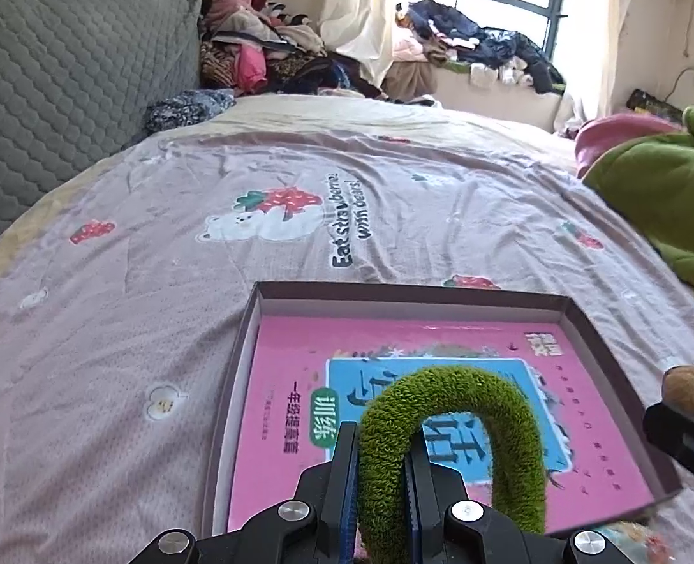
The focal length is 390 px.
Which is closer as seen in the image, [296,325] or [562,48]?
[296,325]

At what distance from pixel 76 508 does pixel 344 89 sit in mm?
1910

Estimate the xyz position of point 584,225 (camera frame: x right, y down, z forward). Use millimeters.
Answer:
(385, -104, 560)

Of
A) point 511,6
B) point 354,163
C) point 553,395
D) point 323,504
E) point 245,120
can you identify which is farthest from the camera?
point 511,6

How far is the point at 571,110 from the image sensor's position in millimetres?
2388

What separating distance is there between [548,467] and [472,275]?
0.239 m

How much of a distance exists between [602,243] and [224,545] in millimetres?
628

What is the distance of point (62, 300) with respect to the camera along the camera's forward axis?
331 mm

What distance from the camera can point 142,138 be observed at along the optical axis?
1.027 meters

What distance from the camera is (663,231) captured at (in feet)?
1.788

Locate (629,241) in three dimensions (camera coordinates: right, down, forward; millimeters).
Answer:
(434, -78, 497)

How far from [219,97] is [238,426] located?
131.0 cm

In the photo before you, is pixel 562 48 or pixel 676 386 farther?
pixel 562 48

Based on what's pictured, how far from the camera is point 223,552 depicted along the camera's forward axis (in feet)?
0.201

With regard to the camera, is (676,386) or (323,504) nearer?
(323,504)

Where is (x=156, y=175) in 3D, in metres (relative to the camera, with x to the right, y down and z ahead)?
(-0.326, -0.189, 0.604)

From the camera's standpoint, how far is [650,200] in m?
0.567

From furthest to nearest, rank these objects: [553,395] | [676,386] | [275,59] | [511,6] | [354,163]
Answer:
[511,6] > [275,59] > [354,163] > [553,395] > [676,386]

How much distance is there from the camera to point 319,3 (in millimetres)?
2029

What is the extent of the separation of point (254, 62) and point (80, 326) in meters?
1.541

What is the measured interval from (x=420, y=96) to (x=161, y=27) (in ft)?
5.654

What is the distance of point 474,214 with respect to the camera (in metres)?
0.539

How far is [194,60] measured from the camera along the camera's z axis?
1336mm
